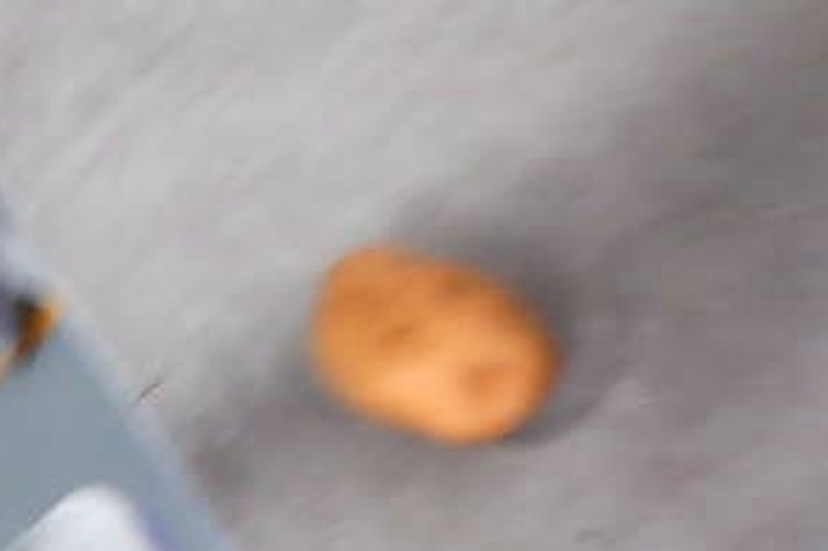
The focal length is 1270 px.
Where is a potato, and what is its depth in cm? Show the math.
Position in the image: (428, 340)
Opposite edges: (315, 309), (551, 387)
Span in the image = sqrt((551 - 315)^2 + (387 - 309)^2) = 249 px
True span: about 9.0 cm
Distance = focal length * true span / span in the image = 1270 * 9.0 / 249 = 45.9 cm
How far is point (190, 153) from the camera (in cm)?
58.5
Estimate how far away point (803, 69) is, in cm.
47.2
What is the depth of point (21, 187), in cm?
62.3
